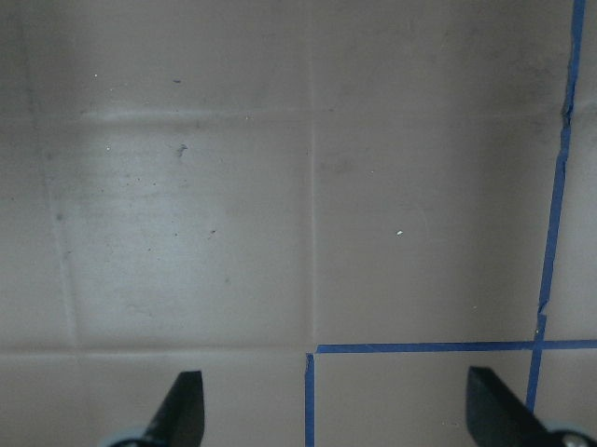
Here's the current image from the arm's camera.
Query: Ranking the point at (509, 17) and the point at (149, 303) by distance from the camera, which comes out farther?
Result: The point at (149, 303)
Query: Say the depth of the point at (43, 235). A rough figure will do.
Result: Around 41 cm
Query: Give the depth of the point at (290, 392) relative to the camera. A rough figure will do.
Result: Around 46 cm
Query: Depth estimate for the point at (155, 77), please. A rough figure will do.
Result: Around 38 cm
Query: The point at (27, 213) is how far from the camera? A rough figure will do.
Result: Around 41 cm
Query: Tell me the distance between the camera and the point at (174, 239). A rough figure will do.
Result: Around 42 cm
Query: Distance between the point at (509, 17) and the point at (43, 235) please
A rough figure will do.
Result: Around 47 cm
